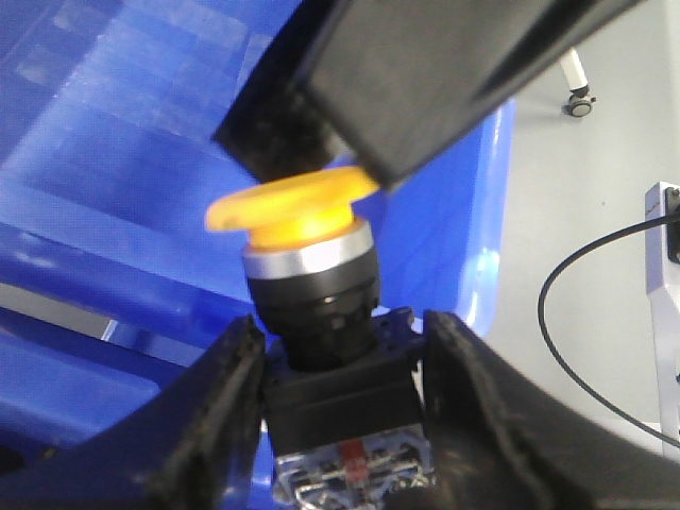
point (286, 149) z distance from camera (millimeters) = 128
point (498, 122) z distance from camera (millimeters) = 257
point (186, 34) z distance from camera (millimeters) = 438
point (247, 89) z distance from camera (millimeters) = 127
point (22, 190) z distance from camera (millimeters) = 180
point (343, 135) z distance from camera (millimeters) = 73
point (406, 338) camera distance (millimeters) = 115
point (22, 190) ↔ point (247, 89) distance (millimeters) = 103
